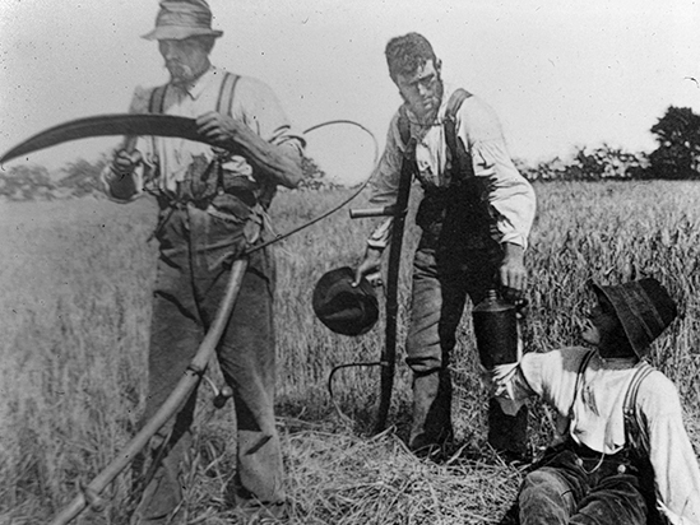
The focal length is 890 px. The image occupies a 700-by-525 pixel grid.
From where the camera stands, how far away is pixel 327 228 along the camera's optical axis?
4.30 meters

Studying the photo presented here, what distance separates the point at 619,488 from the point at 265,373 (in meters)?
1.65

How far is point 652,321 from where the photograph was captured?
154 inches

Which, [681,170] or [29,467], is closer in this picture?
[29,467]

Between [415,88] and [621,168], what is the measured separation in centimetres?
129

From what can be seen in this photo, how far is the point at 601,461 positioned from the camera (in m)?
3.83

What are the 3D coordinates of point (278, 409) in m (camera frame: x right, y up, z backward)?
(-0.34, -0.71, -4.28)

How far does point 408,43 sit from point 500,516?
2306mm

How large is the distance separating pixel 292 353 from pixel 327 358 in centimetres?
19

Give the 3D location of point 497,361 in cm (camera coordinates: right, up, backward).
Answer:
(68, -45, -408)

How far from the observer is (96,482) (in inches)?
153

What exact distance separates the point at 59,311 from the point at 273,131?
125 centimetres

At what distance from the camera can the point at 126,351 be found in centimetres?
407

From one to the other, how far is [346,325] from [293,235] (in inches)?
20.7

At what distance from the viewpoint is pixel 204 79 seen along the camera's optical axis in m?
3.99

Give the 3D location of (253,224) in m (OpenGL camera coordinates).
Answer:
(-0.45, 0.17, -4.13)

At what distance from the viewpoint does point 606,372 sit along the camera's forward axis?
3907 mm

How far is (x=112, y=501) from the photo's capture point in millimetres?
3965

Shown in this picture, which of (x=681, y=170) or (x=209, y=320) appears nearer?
(x=209, y=320)

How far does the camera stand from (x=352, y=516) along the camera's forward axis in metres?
4.18
